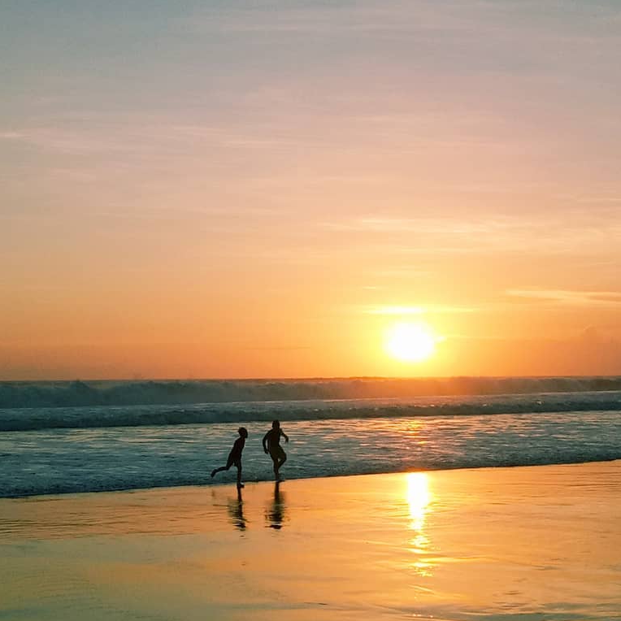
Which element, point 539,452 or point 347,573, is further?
point 539,452

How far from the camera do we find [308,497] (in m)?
19.8

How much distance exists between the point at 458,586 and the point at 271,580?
84.2 inches

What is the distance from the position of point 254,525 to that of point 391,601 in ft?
20.4

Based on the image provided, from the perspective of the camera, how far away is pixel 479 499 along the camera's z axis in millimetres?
18397

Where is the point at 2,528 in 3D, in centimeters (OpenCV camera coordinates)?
(-493, 350, 1563)

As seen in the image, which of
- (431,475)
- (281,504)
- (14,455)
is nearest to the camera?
(281,504)

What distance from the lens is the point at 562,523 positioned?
1492 centimetres

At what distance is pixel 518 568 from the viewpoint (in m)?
11.3

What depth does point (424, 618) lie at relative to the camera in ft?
29.5

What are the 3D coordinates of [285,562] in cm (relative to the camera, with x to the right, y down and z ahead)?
(-31, 317, 1212)

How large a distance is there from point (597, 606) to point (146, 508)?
10544 mm

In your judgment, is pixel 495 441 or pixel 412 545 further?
pixel 495 441

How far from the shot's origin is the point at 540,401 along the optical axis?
65554 mm

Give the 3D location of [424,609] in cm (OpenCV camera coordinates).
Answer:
(111, 291, 937)

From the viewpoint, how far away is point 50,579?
446 inches

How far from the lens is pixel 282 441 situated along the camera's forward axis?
33036mm

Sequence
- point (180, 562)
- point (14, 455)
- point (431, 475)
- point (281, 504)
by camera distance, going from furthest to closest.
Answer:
1. point (14, 455)
2. point (431, 475)
3. point (281, 504)
4. point (180, 562)

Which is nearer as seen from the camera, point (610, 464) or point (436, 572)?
point (436, 572)

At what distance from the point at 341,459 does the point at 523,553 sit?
1550 cm

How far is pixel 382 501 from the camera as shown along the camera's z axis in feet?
60.1

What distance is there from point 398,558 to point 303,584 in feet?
6.11

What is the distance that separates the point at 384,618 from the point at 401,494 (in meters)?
10.6
